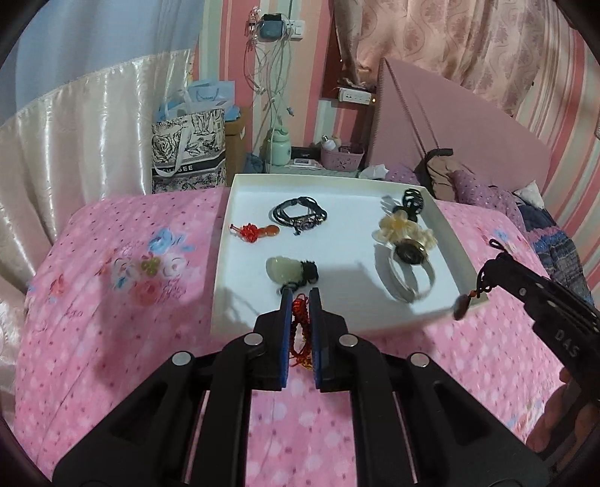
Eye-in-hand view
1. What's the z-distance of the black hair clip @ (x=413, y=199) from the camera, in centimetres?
32.8
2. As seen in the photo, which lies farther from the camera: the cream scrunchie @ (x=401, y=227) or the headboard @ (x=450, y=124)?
headboard
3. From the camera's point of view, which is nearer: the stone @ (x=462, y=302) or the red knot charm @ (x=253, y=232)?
stone
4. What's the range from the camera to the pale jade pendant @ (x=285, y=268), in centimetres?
25.3
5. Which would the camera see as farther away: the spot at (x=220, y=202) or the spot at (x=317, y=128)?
spot at (x=317, y=128)
